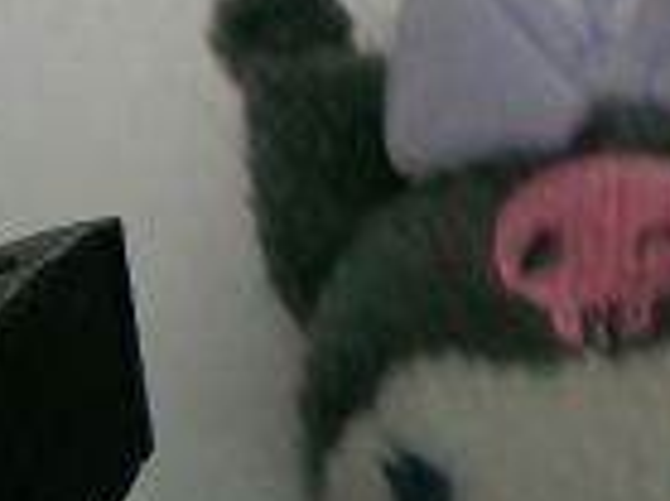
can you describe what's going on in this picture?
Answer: a dark, fuzzy stuffed toy with a pale face, a lavender bow and a pink skull patch fills much of the right side. a black angular part, probably the gripper's, pokes in from the left. the background is plain and greyish, and the whole shot is dim and a bit blurry.
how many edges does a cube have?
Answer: twelve edges
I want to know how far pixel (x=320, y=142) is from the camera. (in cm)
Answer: About 11.3 centimeters.
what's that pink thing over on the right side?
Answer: it's a pink embroidered skull patch.
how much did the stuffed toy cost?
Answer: i can't tell the price of the toy from this photo.
